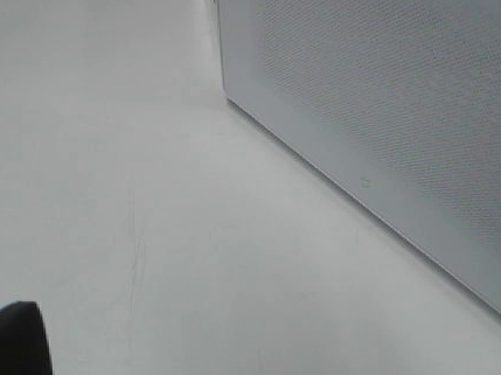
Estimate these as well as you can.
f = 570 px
Prompt: How far is the white microwave at (464, 80) displaced sideways from the gripper fingers (cm)?
Response: 10.3 right

Prompt: How much more forward travel do the fingers need to be level with the white microwave at (464, 80) (cm)? Number only.
Response: 21.5

